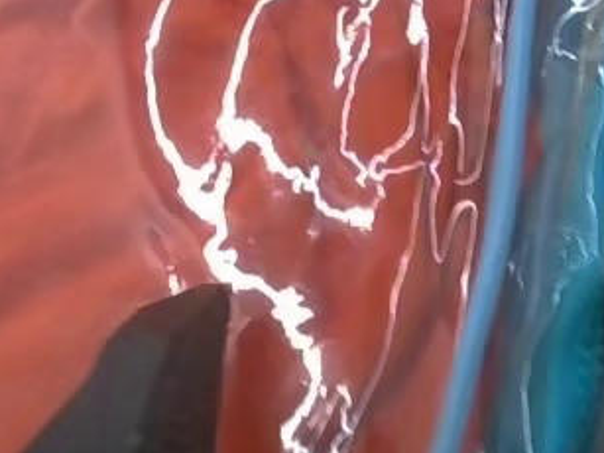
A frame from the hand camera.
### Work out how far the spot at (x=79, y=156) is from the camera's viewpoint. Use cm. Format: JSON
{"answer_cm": 13.2}

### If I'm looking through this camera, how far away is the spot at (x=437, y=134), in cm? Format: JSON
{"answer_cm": 10.8}

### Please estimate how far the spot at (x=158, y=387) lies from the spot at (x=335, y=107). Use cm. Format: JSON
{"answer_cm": 6.0}

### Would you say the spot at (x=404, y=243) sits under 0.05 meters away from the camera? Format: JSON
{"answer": false}

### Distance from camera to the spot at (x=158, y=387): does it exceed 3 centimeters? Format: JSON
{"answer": true}

